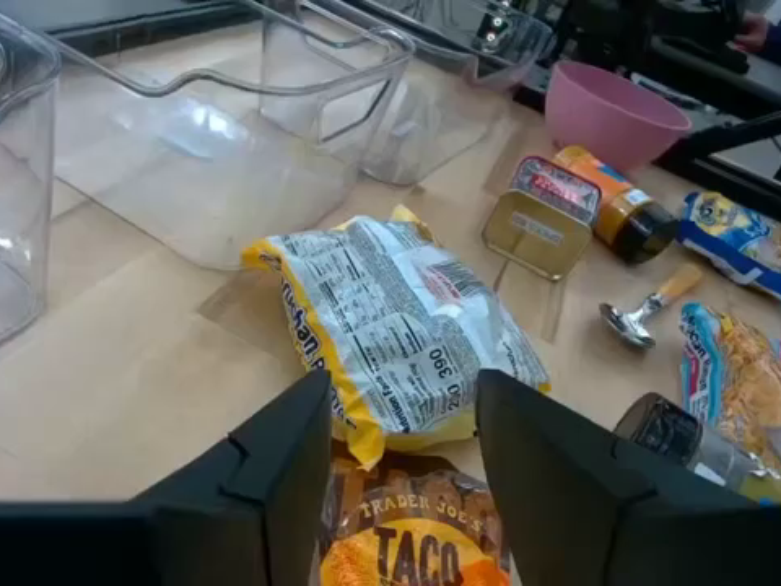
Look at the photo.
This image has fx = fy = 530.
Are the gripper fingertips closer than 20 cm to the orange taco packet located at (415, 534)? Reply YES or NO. YES
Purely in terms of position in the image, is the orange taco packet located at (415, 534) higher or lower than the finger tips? lower
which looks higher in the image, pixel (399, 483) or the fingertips the fingertips
